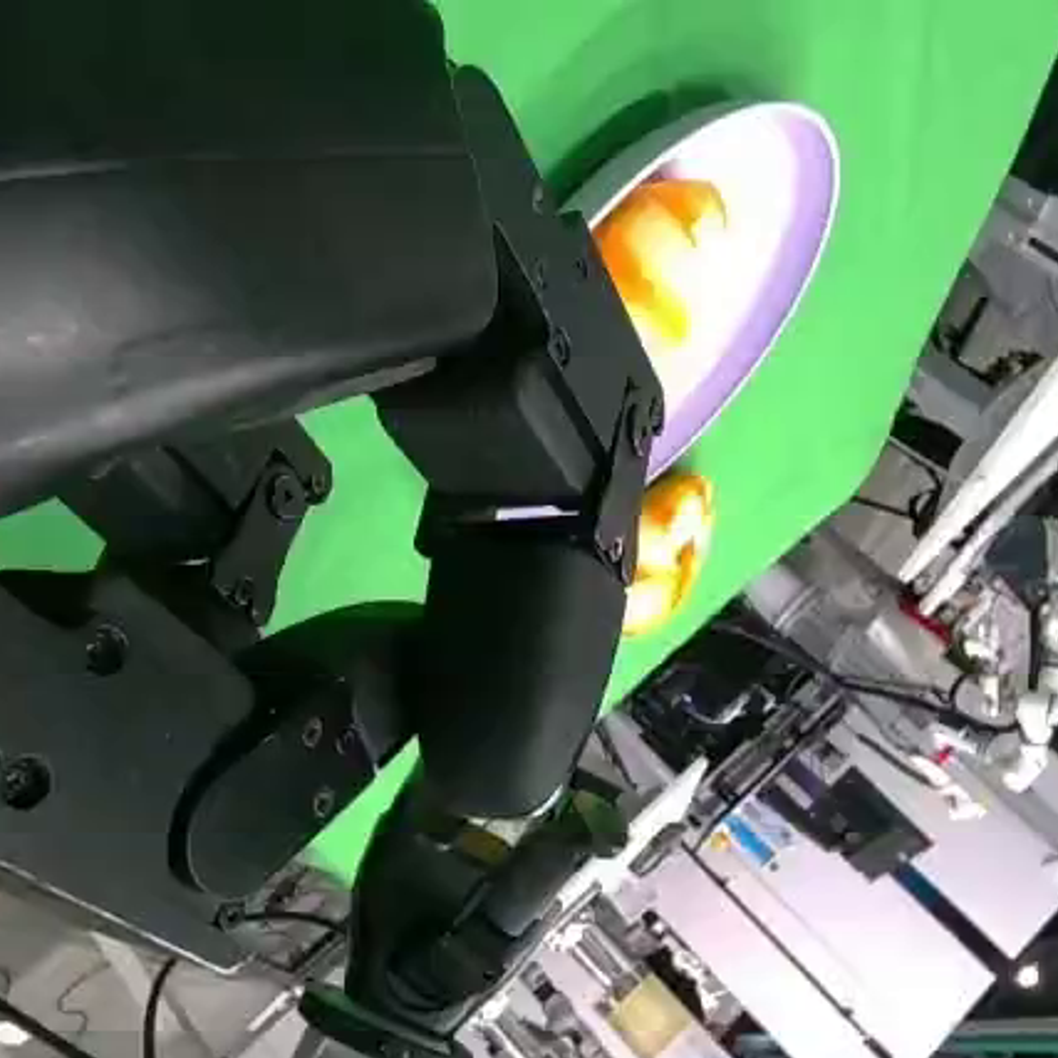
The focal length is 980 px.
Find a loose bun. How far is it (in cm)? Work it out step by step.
Location: (665, 553)
Endpoints: (660, 628), (683, 471)
Apparent size = √((683 − 660)² + (628 − 471)²) = 159 px
Physical size ≈ 9.5 cm
Depth = focal length × physical size / apparent size = 980 × 9.5 / 159 = 58.6 cm
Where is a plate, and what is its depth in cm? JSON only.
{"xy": [779, 249], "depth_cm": 42.2}
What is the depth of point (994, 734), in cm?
355.7
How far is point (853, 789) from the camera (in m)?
4.429
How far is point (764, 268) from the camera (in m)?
0.434
